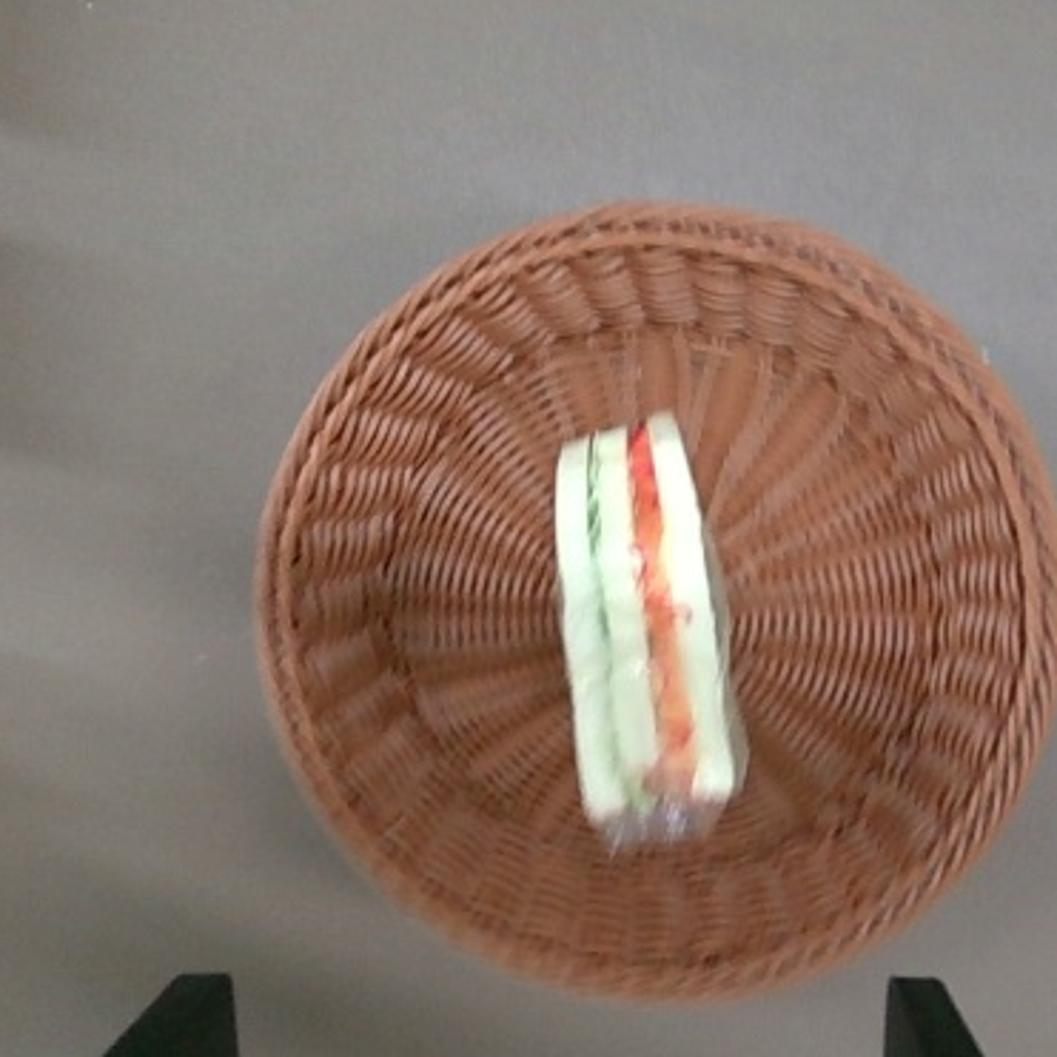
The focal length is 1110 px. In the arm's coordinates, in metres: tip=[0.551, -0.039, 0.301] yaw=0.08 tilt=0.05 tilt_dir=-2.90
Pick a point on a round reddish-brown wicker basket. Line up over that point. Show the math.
Round reddish-brown wicker basket: pixel (867, 468)
Spot straight below the gripper: (636, 706)
Offset right in the image ≈ 0.085 m
Offset up in the image ≈ 0.069 m
Image right, in the arm's axes = (cos(yaw), sin(yaw)) = (cos(0.08), sin(0.08)) = (0.997, 0.080)
Image up, in the arm's axes = (-sin(yaw), cos(yaw)) = (-0.080, 0.997)
Move = offset right * image right + offset up * image up = 0.085 * (0.997, 0.080) + 0.069 * (-0.080, 0.997) = (0.079, 0.076) m
Target = tip + move = (0.551, -0.039) + (0.079, 0.076) = (0.630, 0.037) m
Length of the move = sqrt(0.079^2 + 0.076^2) = 0.110 m
Lined up to begin with (within 0.02 m)? 0.110 >= 0.02, so no
